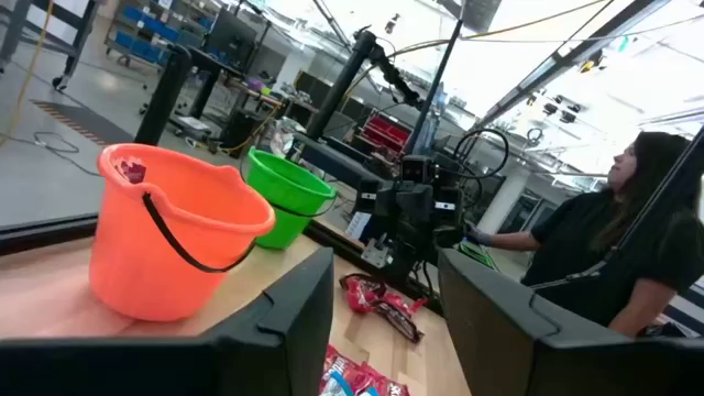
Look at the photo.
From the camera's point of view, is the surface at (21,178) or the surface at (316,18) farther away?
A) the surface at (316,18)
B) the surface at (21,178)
A

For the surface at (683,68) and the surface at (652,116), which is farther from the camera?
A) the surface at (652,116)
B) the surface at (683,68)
A

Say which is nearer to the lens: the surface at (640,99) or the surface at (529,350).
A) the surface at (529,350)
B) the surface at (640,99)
A

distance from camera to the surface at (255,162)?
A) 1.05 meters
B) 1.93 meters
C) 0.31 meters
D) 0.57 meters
D

